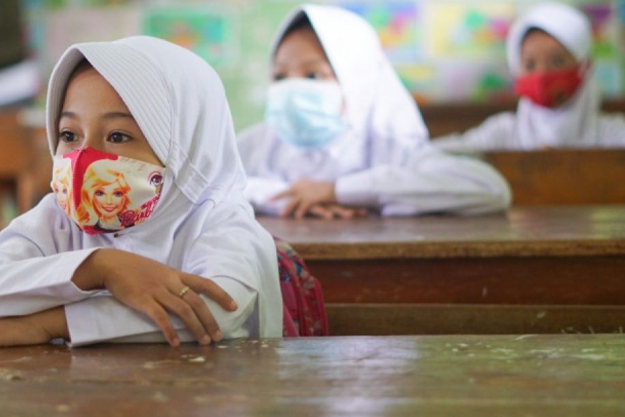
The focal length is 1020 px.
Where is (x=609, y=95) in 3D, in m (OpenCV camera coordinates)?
(1.96, -0.75, 6.83)

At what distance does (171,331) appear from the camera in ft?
4.39

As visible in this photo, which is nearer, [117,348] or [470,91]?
[117,348]

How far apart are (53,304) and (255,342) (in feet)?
0.93

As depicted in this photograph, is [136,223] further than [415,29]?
No

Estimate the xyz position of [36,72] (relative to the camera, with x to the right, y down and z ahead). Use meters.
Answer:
(-1.95, -0.96, 7.17)

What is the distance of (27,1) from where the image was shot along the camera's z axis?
7.21 m

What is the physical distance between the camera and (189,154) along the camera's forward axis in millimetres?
1620

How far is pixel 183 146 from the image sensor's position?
1.60 metres

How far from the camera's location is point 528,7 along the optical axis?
22.5 ft

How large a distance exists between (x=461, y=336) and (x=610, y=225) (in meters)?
1.10

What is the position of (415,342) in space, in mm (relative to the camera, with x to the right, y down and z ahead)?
(131, 171, 1318)

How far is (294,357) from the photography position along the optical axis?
4.06ft

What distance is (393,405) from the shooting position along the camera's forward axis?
3.32 ft

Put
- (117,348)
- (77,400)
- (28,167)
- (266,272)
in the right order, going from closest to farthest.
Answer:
1. (77,400)
2. (117,348)
3. (266,272)
4. (28,167)

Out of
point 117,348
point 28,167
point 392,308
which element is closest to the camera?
point 117,348

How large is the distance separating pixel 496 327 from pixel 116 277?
35.8 inches

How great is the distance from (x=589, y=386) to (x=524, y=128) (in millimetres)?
3750

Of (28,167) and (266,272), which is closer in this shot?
(266,272)

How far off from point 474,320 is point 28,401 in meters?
1.17

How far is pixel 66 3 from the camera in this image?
7.21m

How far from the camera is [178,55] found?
1.65 m

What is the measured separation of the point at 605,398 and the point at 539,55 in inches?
149
